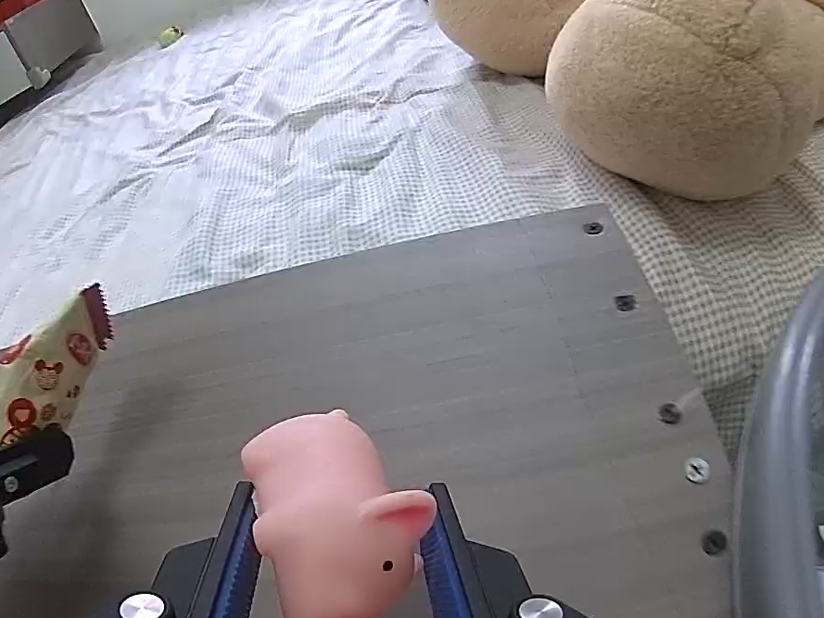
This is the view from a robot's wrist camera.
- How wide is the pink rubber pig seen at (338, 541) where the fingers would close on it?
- roughly 3.1 cm
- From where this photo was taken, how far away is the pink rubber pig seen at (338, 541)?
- roughly 9.4 cm
